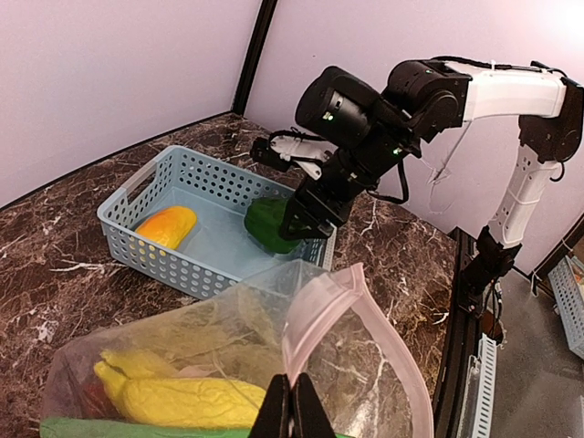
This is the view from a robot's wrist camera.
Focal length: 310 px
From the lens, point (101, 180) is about 496 millimeters away.
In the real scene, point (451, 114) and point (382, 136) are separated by 73 millimeters, point to point.
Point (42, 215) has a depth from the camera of 394 millimeters.
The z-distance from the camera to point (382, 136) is 294 millimeters.
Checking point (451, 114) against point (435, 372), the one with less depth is point (451, 114).
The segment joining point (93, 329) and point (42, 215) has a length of 225 millimeters.
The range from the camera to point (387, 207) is 719 millimeters.
